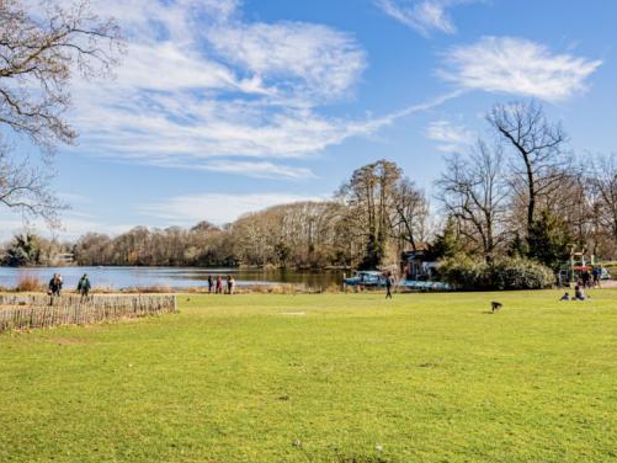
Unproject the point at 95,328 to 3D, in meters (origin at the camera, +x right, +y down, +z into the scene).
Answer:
(-8.05, 3.68, 20.82)

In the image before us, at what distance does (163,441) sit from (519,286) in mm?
40117

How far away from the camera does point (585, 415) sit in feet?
25.8

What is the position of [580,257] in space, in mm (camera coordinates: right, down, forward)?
(25356, 2471, 48112)

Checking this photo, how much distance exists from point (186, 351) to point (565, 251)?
42278 mm

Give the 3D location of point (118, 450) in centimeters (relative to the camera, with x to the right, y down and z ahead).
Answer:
(-247, 286, 713)

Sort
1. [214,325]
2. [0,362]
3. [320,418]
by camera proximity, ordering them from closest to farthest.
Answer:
[320,418], [0,362], [214,325]

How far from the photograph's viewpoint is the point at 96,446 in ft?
23.9

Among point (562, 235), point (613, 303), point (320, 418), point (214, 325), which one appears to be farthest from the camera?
point (562, 235)

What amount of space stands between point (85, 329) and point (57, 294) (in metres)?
16.5

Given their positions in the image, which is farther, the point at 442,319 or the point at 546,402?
the point at 442,319

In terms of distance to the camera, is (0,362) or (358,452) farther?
(0,362)

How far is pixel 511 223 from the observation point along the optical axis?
219 feet

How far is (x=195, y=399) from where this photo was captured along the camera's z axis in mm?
9461

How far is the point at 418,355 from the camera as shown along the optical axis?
13.1 metres

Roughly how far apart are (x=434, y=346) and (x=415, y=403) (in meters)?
5.77

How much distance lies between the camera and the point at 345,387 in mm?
9948

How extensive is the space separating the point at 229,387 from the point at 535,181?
48.7 meters

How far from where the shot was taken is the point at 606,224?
71.5 m

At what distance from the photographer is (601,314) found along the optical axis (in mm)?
20938

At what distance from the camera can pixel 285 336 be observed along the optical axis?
670 inches

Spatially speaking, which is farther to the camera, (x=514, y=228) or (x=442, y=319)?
(x=514, y=228)

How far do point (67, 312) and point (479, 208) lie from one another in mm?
48618
